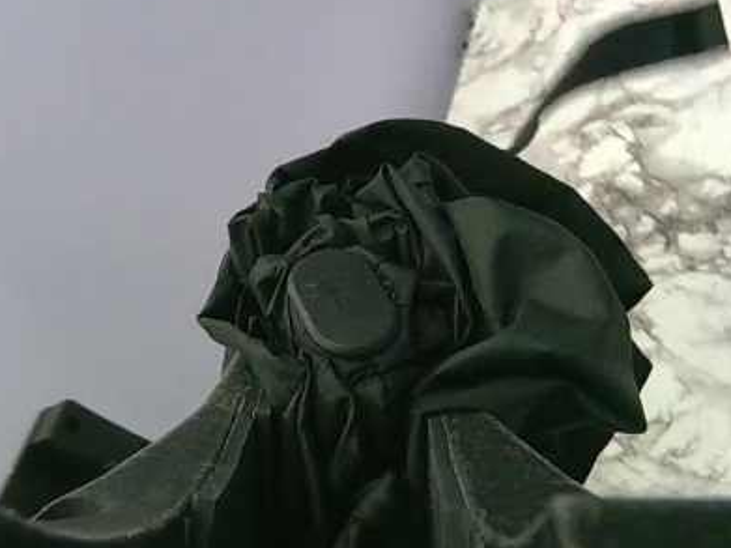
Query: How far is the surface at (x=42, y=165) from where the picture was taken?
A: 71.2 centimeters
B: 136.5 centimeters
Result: A
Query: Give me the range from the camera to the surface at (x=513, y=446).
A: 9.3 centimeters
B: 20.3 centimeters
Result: A
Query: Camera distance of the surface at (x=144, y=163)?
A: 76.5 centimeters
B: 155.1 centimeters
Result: A
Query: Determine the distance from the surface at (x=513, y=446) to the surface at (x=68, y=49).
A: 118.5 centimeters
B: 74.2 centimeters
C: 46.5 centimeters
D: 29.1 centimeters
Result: B
